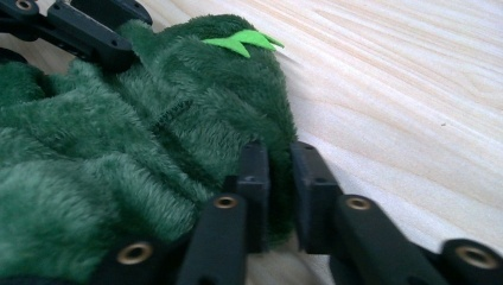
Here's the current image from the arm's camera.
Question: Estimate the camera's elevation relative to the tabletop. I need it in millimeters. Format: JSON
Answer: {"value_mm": 113}

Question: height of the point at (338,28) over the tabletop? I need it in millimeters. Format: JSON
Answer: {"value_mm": 0}

